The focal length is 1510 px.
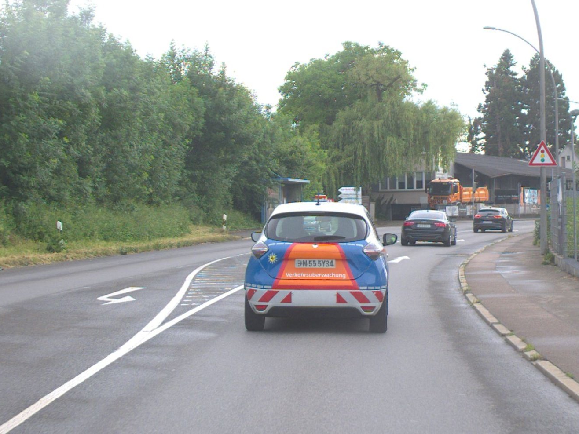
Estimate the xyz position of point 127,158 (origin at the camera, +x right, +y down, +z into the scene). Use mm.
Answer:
(-5990, -2154, 55853)

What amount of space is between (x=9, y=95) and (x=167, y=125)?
14.6m

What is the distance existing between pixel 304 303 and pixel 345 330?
1.80 feet

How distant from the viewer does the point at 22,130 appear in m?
43.3

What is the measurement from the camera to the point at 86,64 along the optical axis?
48.7m

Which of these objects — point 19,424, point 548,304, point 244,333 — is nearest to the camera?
point 19,424

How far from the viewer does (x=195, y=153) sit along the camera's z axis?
69.4 metres

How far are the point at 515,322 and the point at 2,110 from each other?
27.1 meters

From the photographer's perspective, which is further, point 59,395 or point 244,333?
point 244,333

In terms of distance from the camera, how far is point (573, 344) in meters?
16.0

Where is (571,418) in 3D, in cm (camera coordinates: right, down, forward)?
(203, 144, 1083)

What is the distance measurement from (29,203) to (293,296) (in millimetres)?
27637

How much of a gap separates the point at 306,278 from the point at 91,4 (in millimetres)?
43979

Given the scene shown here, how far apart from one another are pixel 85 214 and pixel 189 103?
21583 millimetres

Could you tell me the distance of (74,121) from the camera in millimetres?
43958

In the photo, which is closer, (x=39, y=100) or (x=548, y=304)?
(x=548, y=304)

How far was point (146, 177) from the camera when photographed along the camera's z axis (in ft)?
186

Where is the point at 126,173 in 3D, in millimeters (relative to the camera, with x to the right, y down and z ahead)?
(-6058, -1628, 56216)

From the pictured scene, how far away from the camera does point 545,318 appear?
1950cm

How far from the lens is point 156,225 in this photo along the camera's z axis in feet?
181

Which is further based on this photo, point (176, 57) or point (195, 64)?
point (195, 64)

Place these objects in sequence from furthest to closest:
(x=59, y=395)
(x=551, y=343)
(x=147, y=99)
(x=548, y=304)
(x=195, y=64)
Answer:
(x=195, y=64)
(x=147, y=99)
(x=548, y=304)
(x=551, y=343)
(x=59, y=395)

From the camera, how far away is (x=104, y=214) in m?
49.7
